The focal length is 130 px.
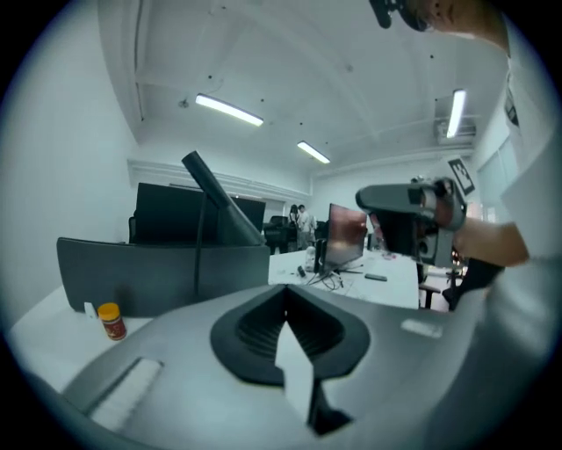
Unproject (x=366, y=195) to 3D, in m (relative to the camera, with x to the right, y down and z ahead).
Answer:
(0.106, -0.034, 0.151)

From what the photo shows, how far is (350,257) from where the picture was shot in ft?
2.942

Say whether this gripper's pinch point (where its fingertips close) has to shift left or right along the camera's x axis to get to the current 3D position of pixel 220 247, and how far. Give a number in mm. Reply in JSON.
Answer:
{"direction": "left", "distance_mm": 234}

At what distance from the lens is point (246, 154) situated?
336.9 centimetres

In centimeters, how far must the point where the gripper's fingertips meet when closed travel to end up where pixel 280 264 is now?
107.4

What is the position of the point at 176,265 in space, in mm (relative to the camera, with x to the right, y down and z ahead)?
(-343, 141, 347)

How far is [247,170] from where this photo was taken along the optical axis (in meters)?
3.444

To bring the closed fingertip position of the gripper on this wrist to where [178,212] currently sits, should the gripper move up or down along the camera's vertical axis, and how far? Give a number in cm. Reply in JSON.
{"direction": "up", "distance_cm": 9.6}

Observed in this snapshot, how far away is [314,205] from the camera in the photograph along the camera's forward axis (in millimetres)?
4936

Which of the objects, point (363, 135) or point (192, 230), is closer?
point (192, 230)

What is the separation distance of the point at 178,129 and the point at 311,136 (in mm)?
3353

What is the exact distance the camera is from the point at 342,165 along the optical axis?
4077mm

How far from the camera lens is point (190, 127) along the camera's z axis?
233.5 centimetres

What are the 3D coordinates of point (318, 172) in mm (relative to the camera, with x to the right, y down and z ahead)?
(1335, -1893, 4778)

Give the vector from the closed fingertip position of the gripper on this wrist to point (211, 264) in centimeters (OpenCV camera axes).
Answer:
(-26.2, 9.5, 31.2)

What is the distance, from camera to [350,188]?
394.7 cm

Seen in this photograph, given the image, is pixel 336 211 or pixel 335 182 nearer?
pixel 336 211

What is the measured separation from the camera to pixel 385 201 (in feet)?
0.456

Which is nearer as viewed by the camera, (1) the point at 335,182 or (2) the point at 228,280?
(2) the point at 228,280

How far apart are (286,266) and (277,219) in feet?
4.486

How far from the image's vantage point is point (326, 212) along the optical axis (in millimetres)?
4564

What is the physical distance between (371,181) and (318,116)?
241.7 centimetres

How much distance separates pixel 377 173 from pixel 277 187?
3060 mm

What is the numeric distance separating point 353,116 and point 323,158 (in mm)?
1338

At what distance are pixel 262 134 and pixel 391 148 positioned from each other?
142.70 inches

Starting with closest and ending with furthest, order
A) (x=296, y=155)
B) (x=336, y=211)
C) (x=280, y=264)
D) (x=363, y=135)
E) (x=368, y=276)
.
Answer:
(x=336, y=211) → (x=368, y=276) → (x=280, y=264) → (x=363, y=135) → (x=296, y=155)

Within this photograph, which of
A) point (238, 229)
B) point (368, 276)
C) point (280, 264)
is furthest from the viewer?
point (280, 264)
